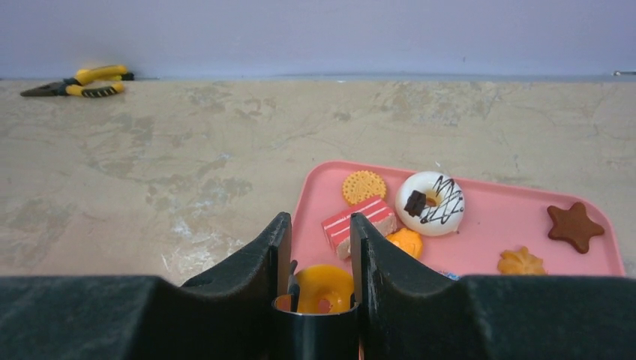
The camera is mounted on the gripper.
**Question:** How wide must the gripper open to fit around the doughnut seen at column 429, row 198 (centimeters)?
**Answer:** 7 centimetres

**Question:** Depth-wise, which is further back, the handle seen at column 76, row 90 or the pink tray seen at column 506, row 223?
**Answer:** the handle

